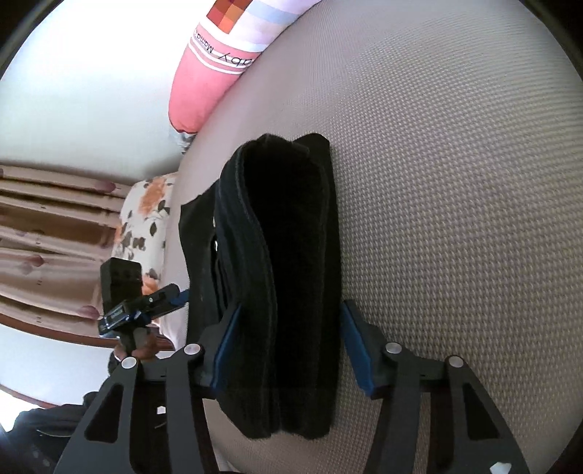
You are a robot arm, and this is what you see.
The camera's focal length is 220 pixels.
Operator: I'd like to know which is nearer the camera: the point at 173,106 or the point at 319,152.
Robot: point at 319,152
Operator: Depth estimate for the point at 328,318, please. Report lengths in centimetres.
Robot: 11.1
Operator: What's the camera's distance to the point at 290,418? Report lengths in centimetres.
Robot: 9.9
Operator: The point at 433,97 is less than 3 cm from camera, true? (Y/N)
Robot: N.
